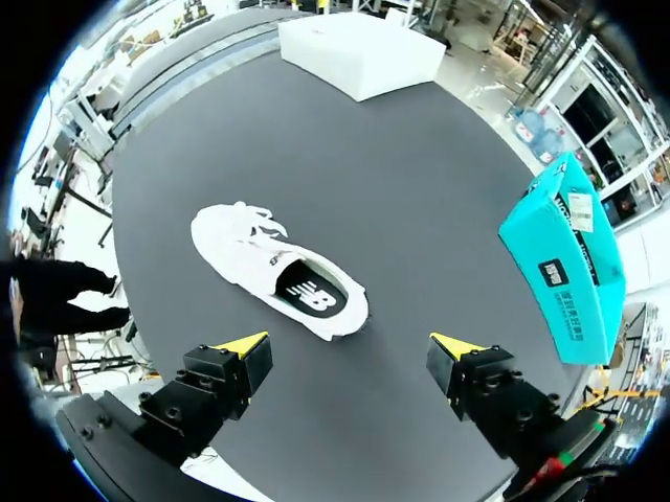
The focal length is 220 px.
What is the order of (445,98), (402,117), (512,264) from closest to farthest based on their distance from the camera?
1. (512,264)
2. (402,117)
3. (445,98)

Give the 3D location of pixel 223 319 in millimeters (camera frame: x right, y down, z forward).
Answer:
(-198, 97, 292)

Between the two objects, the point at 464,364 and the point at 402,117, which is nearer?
the point at 464,364

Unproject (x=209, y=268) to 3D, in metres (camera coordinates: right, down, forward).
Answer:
(-0.231, 0.018, 0.308)

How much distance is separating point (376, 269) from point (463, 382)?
0.262m

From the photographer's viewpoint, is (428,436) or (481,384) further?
(428,436)

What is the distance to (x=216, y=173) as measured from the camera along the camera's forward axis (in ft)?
1.142

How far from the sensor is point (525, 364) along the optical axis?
0.304 m

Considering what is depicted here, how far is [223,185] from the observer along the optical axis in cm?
34.3

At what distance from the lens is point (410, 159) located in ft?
1.257

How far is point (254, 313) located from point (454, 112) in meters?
0.645

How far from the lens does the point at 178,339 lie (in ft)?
0.898

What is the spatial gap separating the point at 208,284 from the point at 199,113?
474 millimetres

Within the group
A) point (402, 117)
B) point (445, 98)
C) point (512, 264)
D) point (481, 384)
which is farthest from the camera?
point (445, 98)

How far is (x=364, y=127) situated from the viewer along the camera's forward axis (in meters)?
0.395

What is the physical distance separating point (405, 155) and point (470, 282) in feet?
0.872

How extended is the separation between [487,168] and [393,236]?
0.997ft

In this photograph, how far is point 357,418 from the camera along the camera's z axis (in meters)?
0.272

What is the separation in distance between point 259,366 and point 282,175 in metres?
0.335

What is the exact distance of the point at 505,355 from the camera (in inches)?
2.59

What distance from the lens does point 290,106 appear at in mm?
400

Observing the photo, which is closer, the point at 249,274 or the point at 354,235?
the point at 249,274

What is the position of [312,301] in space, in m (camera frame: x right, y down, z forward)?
(-0.047, 0.055, 0.268)
